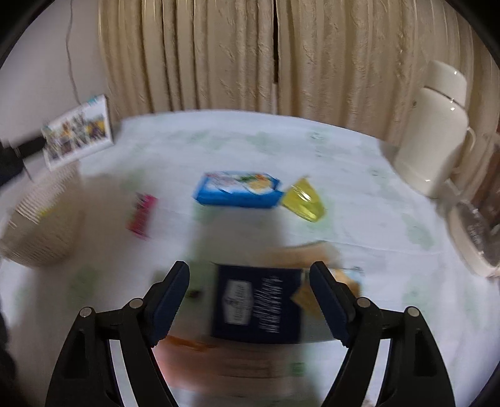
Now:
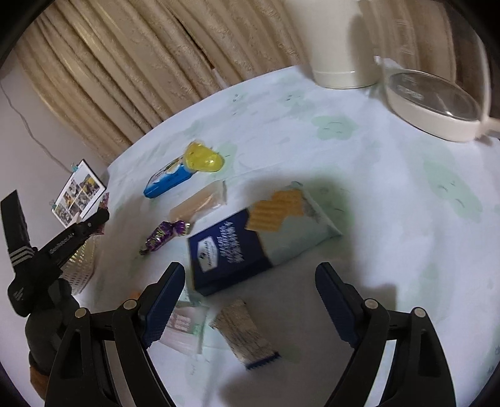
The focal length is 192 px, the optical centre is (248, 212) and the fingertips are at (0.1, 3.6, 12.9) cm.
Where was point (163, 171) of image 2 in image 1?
[236, 180]
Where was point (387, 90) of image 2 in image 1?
[453, 216]
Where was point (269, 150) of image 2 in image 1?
[371, 229]
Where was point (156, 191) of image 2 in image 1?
[218, 201]
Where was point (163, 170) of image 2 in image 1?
[235, 179]
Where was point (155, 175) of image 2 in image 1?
[218, 177]
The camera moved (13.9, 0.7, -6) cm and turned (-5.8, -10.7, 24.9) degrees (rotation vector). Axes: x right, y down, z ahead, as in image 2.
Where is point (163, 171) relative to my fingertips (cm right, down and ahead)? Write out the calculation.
Match in image 1: (236, 180)
Lens distortion: too large to triangulate
Estimated depth ≈ 27.3 cm
Right of the camera ≈ -13.3 cm
Down from the camera ≈ -6.4 cm
Offset = (right, down, depth) - fingertips = (-13.3, -6.4, 27.3) - (0.1, 3.6, 12.9) = (-13.4, -10.0, 14.4) cm
Would closing now pinch that exact spot? no
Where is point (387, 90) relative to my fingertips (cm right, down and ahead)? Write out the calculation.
Match in image 1: (453, 216)
Lens distortion: too large to triangulate
Estimated depth ≈ 15.2 cm
Right of the camera ≈ 16.9 cm
Down from the camera ≈ -14.9 cm
Offset = (right, down, depth) - fingertips = (16.9, -14.9, 15.2) - (0.1, 3.6, 12.9) = (16.8, -18.5, 2.3) cm
Would closing now pinch that exact spot? no
